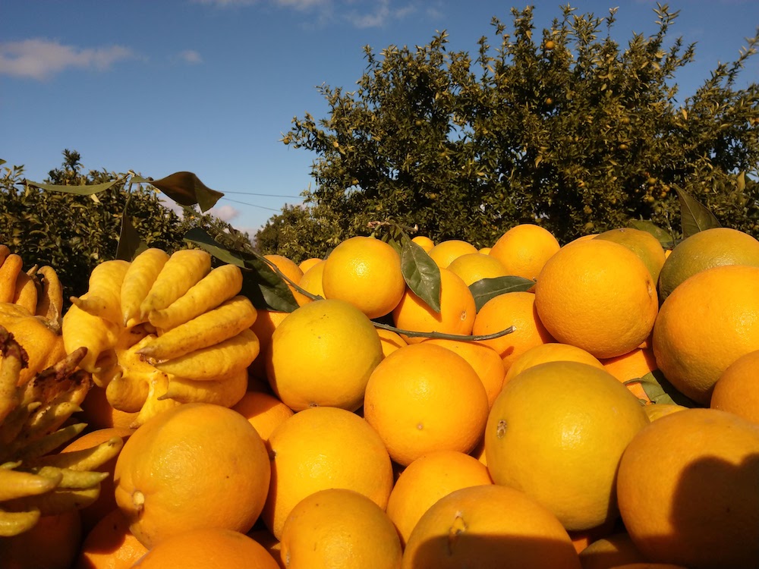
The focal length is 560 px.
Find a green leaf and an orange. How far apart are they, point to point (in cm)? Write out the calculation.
Green leaf: at (251, 274), depth ≈ 38.9 cm
Orange: at (564, 438), depth ≈ 25.1 cm
Gap across the image ≈ 18.6 cm
Depth gap = 38.9 − 25.1 = 13.8 cm
Distance = √(gap across the image² + depth gap²) = √(18.6² + 13.8²) = 23.2 cm
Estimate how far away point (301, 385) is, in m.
0.335
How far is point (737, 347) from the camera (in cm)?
29.6
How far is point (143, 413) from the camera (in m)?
0.288
